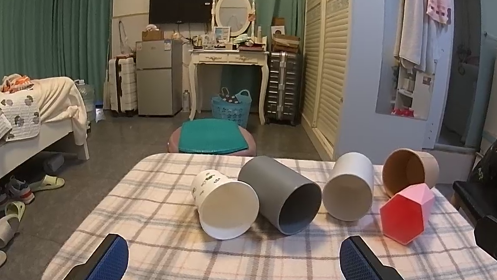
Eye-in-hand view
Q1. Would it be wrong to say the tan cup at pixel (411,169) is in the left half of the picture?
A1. Yes

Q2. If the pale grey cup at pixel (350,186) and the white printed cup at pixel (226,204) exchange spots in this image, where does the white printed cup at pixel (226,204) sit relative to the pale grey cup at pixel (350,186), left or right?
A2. Right

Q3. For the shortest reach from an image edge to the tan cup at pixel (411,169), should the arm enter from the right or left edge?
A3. Right

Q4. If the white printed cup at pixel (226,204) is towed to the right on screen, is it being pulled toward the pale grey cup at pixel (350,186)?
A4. Yes

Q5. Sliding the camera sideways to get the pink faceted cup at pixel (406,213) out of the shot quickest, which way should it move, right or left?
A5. Left

